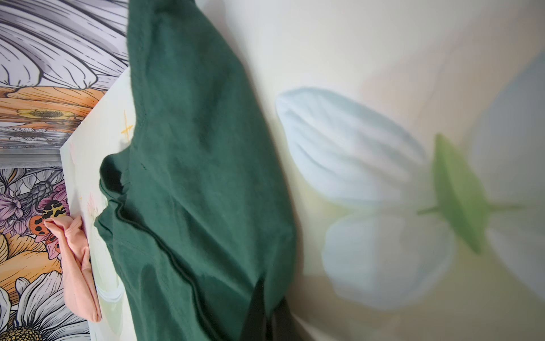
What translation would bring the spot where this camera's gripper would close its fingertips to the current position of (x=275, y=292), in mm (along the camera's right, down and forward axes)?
(3, -5, -13)

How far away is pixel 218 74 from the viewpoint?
0.313 feet

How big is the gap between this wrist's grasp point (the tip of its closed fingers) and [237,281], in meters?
0.02

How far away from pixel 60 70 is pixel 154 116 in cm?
16.2

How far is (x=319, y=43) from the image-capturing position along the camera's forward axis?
0.08 metres

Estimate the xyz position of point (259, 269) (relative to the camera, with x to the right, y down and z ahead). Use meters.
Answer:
(-0.004, 0.042, 0.094)

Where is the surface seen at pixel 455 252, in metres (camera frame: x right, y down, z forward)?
(0.060, 0.022, 0.060)

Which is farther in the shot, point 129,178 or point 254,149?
point 129,178

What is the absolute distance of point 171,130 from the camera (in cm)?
11.0

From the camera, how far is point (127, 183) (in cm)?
19.7

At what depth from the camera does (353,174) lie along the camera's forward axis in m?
0.07

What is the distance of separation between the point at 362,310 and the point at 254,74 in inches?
4.39

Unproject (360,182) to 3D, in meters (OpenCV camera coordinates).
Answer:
(0.036, 0.002, 0.074)

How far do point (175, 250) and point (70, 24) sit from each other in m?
0.17

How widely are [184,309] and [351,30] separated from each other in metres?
0.18

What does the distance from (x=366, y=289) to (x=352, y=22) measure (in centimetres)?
9.6

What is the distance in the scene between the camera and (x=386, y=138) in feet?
0.22

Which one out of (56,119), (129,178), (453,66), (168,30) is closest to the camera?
(453,66)

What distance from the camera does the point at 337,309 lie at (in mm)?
87

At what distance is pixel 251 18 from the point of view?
9.4 centimetres

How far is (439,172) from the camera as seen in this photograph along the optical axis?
0.198 feet

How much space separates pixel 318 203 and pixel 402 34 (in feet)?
0.21

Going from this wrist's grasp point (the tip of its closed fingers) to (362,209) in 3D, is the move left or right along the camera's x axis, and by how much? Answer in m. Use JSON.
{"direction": "right", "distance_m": 0.037}

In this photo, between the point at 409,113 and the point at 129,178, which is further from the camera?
the point at 129,178

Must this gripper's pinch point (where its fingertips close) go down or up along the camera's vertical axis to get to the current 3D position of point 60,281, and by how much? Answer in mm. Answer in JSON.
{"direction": "down", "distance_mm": 239}

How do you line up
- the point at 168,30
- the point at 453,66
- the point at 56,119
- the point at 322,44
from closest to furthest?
the point at 453,66
the point at 322,44
the point at 168,30
the point at 56,119

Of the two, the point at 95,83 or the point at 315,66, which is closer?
the point at 315,66
